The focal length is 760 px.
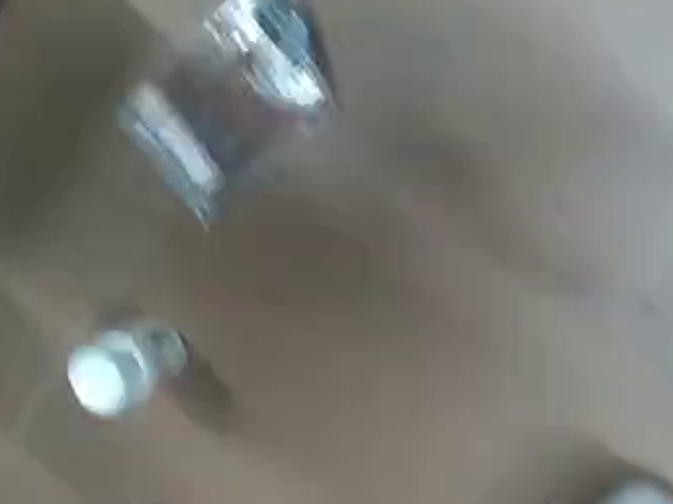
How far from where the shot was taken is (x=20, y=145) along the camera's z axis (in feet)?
1.371

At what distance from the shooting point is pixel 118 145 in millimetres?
400

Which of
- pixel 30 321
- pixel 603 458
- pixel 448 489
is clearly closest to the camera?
pixel 603 458

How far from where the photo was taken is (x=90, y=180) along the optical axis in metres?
0.409

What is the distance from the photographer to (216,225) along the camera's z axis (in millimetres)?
392

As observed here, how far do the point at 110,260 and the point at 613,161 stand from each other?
261 mm

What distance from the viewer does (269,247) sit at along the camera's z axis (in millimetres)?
385

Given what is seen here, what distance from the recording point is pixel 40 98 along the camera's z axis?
409 mm

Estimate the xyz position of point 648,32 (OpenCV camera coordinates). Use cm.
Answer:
(13.2, -9.3, 31.5)

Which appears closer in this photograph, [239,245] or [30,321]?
[239,245]

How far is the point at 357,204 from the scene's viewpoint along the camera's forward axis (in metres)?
0.367

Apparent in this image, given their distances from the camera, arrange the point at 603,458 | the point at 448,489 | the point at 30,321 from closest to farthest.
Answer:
the point at 603,458 → the point at 448,489 → the point at 30,321

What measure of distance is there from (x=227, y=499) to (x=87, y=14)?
26.6 cm

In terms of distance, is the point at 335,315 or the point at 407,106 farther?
the point at 335,315

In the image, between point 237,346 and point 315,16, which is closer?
point 315,16

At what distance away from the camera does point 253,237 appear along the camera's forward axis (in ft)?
1.268

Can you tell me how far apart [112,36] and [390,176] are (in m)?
0.158

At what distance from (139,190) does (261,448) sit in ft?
0.494

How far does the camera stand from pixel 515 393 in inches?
14.14

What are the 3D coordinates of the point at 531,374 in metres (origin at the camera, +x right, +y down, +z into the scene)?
(0.093, 0.059, 0.355)

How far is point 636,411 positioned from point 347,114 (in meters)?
0.195

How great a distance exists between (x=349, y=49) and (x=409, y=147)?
5.3cm

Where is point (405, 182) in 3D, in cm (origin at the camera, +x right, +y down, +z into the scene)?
(3.3, -3.2, 35.8)
